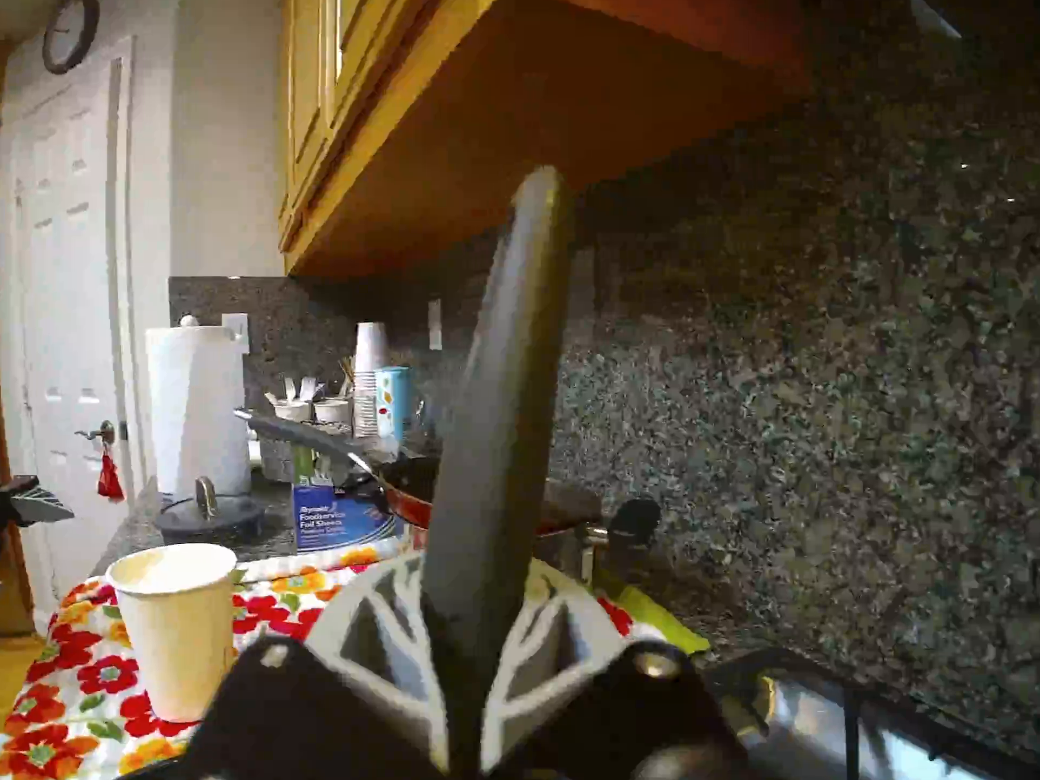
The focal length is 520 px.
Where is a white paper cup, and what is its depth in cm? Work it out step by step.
Location: (161, 617)
Edges: (132, 648), (232, 613)
Span in the image = √((232 - 132)² + (648 - 613)²) = 106 px
Physical span ≈ 7.0 cm
Depth = focal length × physical span / span in the image = 520 × 7.0 / 106 = 34.3 cm
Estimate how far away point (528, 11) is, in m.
0.29
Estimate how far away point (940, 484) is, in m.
0.31
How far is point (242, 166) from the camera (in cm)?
142.2
